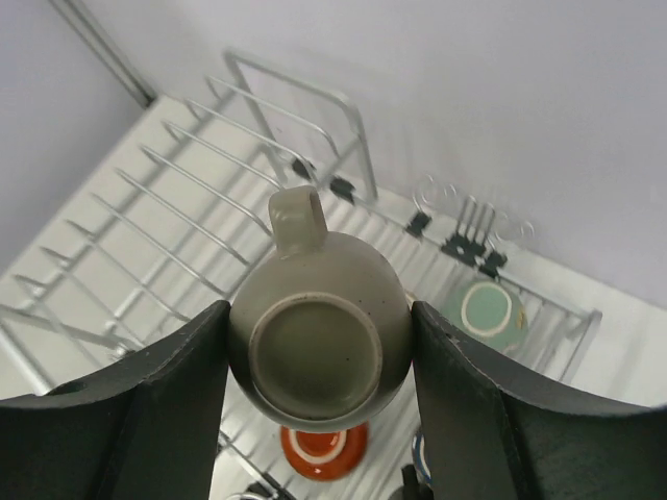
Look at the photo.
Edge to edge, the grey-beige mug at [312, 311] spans 56 mm.
